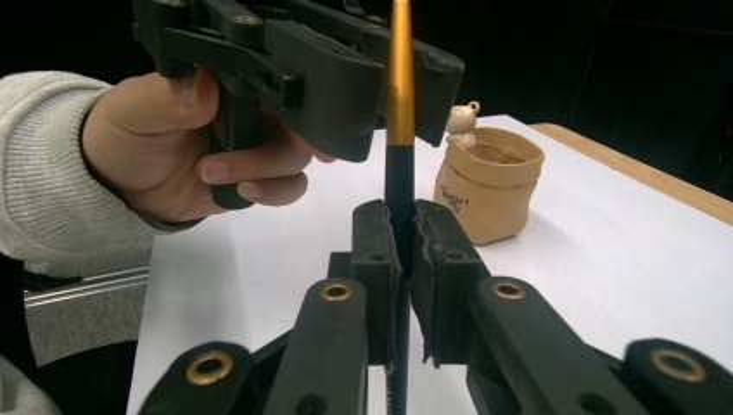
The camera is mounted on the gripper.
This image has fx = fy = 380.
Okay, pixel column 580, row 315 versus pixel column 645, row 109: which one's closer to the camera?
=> pixel column 580, row 315
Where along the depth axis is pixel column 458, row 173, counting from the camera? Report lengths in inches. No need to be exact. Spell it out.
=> twelve inches
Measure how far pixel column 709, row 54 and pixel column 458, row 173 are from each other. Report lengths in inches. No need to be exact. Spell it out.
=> fifty-four inches
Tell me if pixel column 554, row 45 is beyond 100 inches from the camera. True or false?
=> false
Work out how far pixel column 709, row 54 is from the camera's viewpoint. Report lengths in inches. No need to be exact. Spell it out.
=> forty-six inches
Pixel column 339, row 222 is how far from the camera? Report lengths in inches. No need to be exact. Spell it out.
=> thirteen inches
